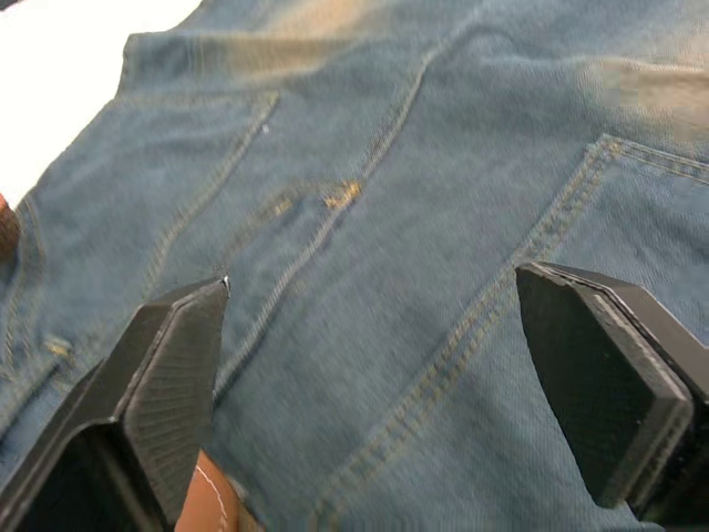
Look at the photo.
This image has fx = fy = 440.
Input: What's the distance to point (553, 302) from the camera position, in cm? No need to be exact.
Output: approx. 8 centimetres
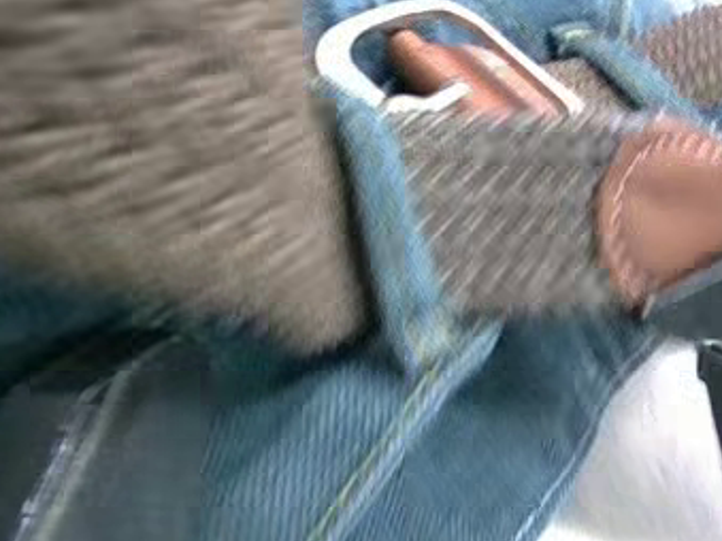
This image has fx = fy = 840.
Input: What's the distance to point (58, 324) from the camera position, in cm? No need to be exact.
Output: approx. 8 centimetres
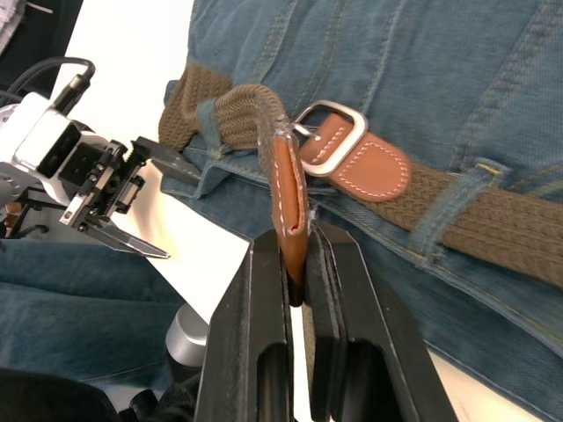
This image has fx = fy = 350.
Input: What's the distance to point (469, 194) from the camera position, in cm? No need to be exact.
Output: approx. 13 centimetres
